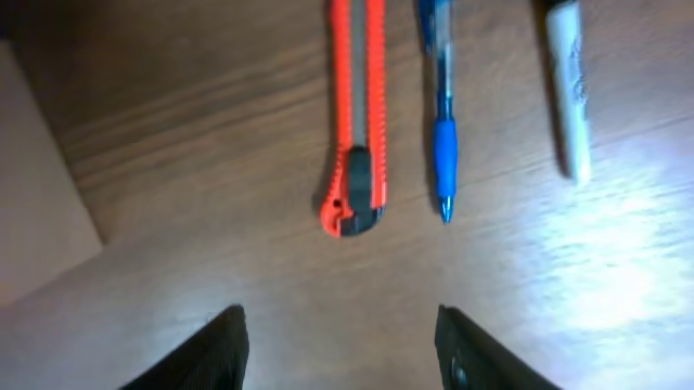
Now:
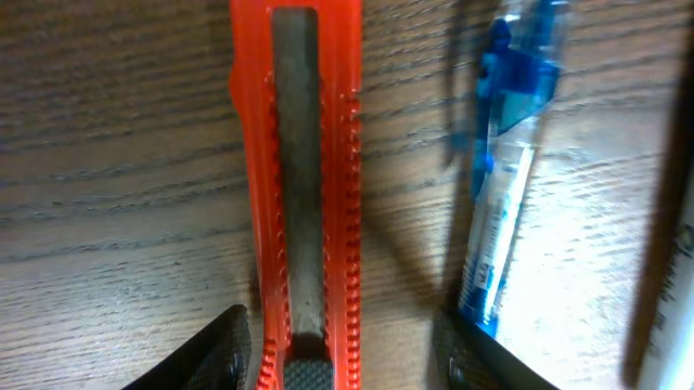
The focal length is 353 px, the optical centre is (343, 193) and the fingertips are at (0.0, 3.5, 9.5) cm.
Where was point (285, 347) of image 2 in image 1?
[348, 148]
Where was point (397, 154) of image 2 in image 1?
[398, 45]
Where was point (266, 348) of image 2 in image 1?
[338, 149]
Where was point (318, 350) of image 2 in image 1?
[364, 149]
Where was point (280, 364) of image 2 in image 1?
[345, 158]
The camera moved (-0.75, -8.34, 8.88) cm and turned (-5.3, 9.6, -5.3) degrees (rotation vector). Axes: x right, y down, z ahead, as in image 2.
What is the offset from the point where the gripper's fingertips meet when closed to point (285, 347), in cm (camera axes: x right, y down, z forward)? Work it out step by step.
Match in image 1: (348, 148)
Lens distortion: small
With the camera's turn undone = (348, 148) rotated by (5.3, -9.6, 5.3) degrees = (294, 112)
Parallax in y = 112 - 347 = -235 px
Pixels from centre = 112 - 193 = -81 px
Depth = (focal length · move down - pixels from centre · move ahead) / parallax = (353 · (-8.34) - (-81) · 8.88) / (-235) = (-2944.02 - (-719.28)) / (-235) = -2224.74 / (-235) = 9.5 cm
Right of the camera = (x - centre x) · depth / focal length = (285 - 343) · 9.5 / 353 = -1.6 cm
Down from the camera = (y - centre y) · depth / focal length = (347 - 193) · 9.5 / 353 = 4.1 cm
From the fingertips = (right, down, depth) - fingertips = (-1.6, 4.1, 9.5) - (0.0, 3.5, 9.5) = (-1.6, 0.6, 0.0) cm
Would the fingertips close on that exact spot? yes
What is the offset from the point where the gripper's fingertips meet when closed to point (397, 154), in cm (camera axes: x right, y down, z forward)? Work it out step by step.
Match in image 1: (398, 45)
Lens distortion: small
With the camera's turn undone = (398, 45) rotated by (5.3, -9.6, 5.3) degrees = (355, 11)
Parallax in y = 11 - 154 = -143 px
Pixels from centre = 11 - 193 = -182 px
Depth = (focal length · move down - pixels from centre · move ahead) / parallax = (353 · (-8.34) - (-182) · 8.88) / (-143) = (-2944.02 - (-1616.16)) / (-143) = -1327.86 / (-143) = 9.3 cm
Right of the camera = (x - centre x) · depth / focal length = (397 - 343) · 9.3 / 353 = 1.4 cm
Down from the camera = (y - centre y) · depth / focal length = (154 - 193) · 9.3 / 353 = -1.0 cm
From the fingertips = (right, down, depth) - fingertips = (1.4, -1.0, 9.3) - (0.0, 3.5, 9.5) = (1.4, -4.5, -0.2) cm
Would the fingertips close on that exact spot? no
